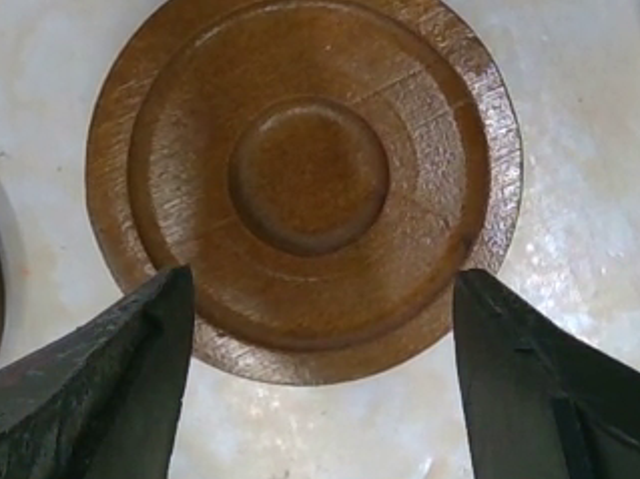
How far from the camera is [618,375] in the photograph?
0.09 meters

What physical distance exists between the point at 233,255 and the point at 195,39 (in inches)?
2.16

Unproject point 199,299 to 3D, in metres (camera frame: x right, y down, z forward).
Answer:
(-0.031, 0.015, 0.203)

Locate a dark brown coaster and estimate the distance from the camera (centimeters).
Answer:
(303,171), 20.1 centimeters

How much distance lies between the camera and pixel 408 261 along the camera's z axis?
203 millimetres

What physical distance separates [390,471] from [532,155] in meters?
0.10

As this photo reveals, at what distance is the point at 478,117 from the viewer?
0.20 meters

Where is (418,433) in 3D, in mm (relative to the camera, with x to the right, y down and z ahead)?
(27, 53, 221)

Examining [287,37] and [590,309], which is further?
[590,309]

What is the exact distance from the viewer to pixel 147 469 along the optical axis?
11.7cm

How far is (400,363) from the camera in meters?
0.21

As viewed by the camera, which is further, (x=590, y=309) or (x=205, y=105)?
(x=590, y=309)

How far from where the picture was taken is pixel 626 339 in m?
0.22

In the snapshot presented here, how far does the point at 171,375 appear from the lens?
0.13m

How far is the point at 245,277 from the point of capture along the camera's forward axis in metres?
0.20

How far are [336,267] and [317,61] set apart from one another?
0.05 m

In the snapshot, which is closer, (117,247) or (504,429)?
(504,429)

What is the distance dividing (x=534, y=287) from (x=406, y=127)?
5.8 centimetres
